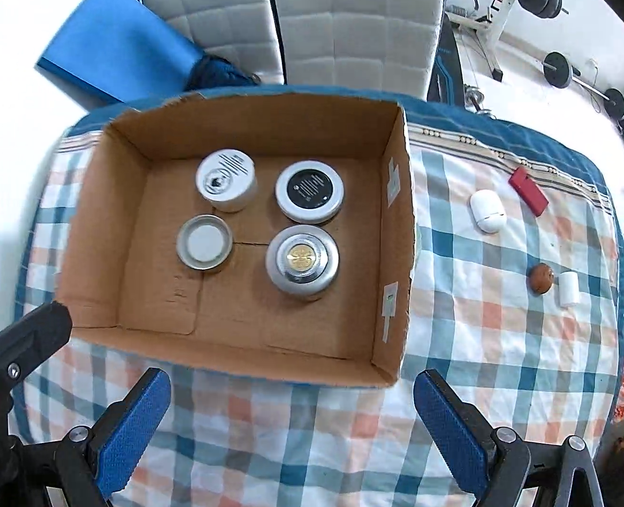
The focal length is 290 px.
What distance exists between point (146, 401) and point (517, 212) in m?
0.427

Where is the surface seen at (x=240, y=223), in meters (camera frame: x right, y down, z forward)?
(-0.083, -0.035, 0.336)

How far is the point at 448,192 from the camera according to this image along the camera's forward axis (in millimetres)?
334

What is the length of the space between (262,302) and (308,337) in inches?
2.48

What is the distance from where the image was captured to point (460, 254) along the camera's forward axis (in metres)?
0.315

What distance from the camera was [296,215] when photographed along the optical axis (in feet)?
0.991

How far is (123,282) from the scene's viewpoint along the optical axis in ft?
1.067

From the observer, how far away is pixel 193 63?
69.0 cm

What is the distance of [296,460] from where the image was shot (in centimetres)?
26.4

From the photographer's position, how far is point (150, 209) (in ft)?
1.142

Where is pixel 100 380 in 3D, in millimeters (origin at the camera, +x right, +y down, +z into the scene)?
(-286, 166, 296)

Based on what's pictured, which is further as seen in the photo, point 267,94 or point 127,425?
point 267,94

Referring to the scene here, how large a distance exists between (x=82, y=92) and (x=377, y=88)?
770 mm

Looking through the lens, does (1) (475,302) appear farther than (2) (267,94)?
Yes

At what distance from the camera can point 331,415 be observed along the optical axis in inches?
10.91

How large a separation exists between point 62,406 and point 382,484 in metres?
0.476

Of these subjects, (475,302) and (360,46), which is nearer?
(475,302)
